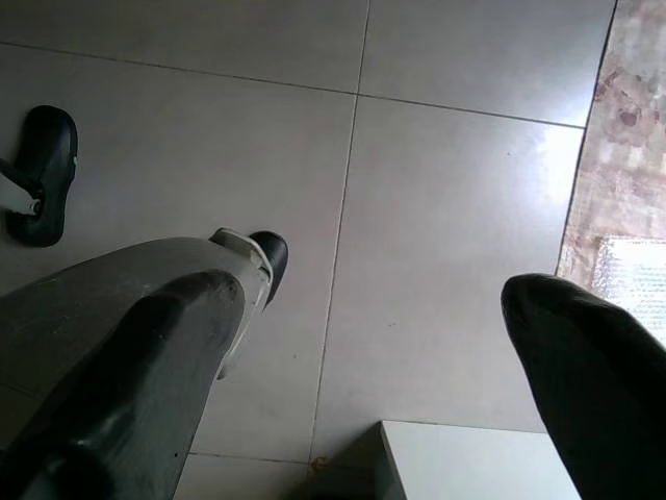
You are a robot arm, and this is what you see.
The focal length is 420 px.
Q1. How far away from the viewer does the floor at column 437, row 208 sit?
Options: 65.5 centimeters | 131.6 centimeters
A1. 65.5 centimeters

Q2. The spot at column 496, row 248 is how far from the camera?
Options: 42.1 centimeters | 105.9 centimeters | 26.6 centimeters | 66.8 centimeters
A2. 66.8 centimeters

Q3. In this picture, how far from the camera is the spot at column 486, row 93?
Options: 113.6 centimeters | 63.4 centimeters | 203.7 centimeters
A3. 63.4 centimeters

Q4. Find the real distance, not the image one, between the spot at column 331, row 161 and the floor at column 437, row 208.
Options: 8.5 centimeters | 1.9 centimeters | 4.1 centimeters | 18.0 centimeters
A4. 18.0 centimeters

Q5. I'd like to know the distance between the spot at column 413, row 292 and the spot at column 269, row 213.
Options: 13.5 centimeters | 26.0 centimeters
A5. 26.0 centimeters

